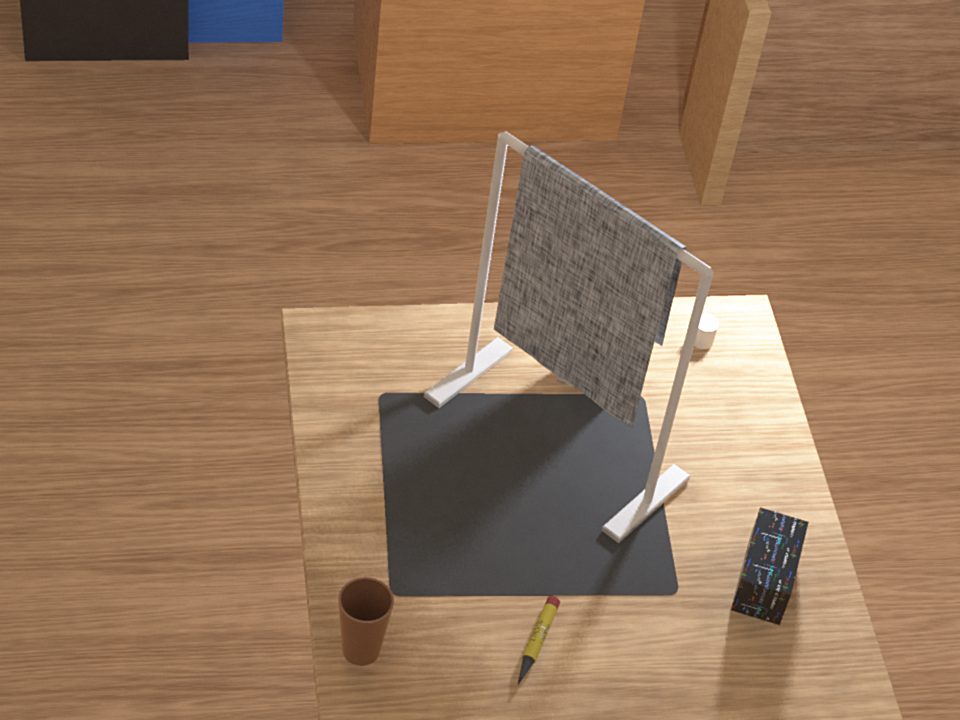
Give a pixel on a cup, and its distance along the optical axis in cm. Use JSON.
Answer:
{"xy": [364, 618], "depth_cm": 252.7}

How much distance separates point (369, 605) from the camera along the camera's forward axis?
2509 millimetres

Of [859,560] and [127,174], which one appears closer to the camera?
[859,560]

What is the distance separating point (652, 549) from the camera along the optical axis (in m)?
2.69

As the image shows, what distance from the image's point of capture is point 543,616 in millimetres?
2579

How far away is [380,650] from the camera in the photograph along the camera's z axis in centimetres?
252.5

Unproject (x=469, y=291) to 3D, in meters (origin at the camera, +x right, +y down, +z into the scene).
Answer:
(-0.022, -0.146, 4.223)

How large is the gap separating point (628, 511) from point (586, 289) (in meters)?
0.34

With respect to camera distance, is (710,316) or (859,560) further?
(859,560)

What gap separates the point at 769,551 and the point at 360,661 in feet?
1.84

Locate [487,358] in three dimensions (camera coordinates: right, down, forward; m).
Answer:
(0.011, -0.002, 2.883)

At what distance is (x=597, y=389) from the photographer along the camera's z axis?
8.712 ft

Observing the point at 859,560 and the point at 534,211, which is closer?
the point at 534,211

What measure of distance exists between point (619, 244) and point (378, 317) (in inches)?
22.36

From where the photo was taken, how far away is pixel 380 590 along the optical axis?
2483 millimetres

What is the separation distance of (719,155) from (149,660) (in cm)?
171.5

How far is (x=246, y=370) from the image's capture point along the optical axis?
4.01 meters

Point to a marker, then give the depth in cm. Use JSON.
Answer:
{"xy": [538, 635], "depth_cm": 255.7}

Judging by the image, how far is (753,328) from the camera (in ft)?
9.84
